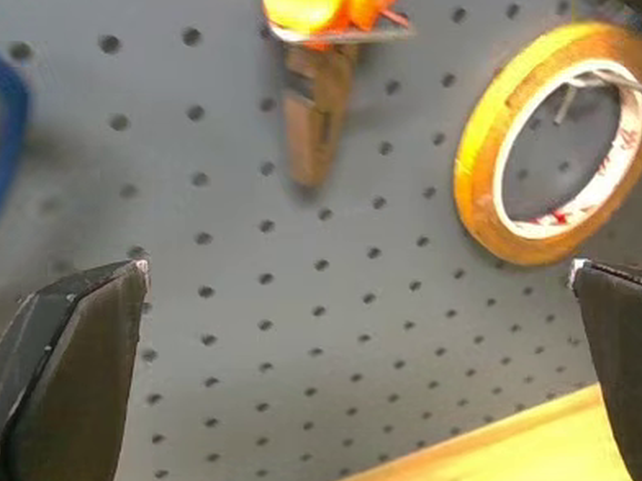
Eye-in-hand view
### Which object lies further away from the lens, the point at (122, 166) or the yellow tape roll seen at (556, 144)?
The yellow tape roll seen at (556, 144) sits farther back.

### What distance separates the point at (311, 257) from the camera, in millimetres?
I'd say 260 millimetres.

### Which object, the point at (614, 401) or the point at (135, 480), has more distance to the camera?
The point at (135, 480), by depth.

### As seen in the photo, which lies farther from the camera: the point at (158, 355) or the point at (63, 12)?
The point at (158, 355) is further away.

